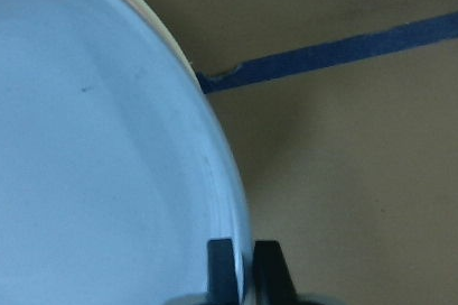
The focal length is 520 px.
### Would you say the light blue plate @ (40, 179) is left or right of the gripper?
left

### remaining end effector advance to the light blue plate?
about 53 mm

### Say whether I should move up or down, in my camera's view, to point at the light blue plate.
up

